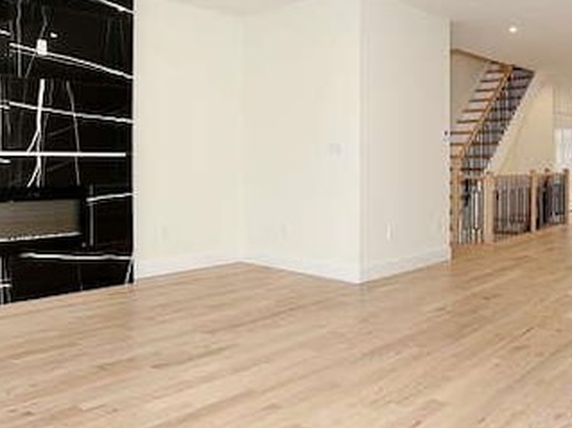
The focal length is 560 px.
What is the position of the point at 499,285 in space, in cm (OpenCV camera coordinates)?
(200, 66, 531)

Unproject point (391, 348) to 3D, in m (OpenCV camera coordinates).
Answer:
(0.66, 0.83, 3.59)

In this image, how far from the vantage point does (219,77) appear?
250 inches

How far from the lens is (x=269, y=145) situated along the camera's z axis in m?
6.29

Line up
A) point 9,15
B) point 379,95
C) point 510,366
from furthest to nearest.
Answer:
point 379,95
point 9,15
point 510,366

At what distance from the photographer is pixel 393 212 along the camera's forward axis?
5871 millimetres

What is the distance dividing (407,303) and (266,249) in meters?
2.15

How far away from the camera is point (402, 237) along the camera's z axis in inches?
237

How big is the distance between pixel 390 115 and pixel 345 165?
0.74 m

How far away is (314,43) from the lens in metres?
5.72

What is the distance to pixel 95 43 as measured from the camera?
5.21m

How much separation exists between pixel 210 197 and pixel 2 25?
269 centimetres

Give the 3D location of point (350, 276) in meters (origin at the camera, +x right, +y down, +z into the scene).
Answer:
(0.63, 0.60, 5.54)

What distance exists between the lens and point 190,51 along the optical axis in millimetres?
6085

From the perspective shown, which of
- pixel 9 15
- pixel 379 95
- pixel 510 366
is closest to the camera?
pixel 510 366

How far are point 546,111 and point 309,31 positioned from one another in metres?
7.31

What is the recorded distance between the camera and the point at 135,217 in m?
5.73

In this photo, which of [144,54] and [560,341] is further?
[144,54]

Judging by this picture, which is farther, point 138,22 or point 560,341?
point 138,22

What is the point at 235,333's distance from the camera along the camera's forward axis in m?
3.92

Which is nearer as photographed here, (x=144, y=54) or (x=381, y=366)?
(x=381, y=366)

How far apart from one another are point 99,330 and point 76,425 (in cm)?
147

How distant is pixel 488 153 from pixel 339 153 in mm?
5111
